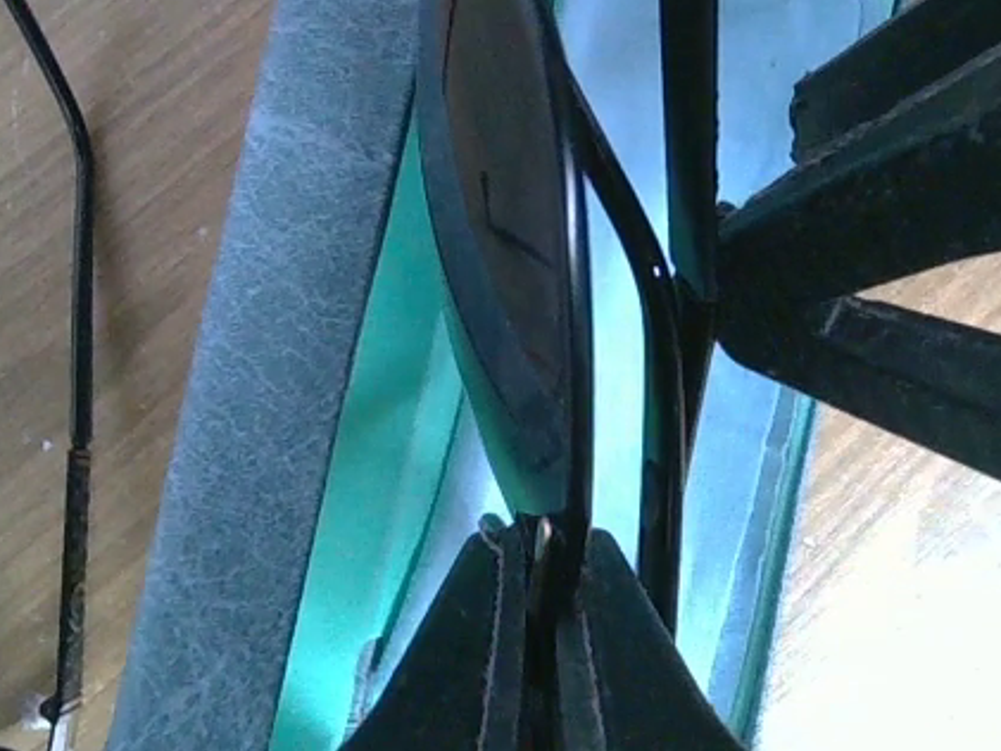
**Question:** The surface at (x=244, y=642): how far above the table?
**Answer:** ~8.6 cm.

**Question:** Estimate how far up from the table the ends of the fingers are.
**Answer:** ~8.1 cm.

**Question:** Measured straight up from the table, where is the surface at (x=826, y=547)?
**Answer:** ~0.0 cm.

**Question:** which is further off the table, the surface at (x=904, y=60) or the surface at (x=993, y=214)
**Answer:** The surface at (x=993, y=214).

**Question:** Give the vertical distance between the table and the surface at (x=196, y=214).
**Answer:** ~0.0 cm.

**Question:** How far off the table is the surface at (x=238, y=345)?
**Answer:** ~8.4 cm.

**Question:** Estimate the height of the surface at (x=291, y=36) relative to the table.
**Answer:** ~8.3 cm.

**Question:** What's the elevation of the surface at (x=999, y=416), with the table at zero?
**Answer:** ~10.0 cm.

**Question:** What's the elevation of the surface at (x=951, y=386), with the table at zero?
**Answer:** ~9.7 cm.

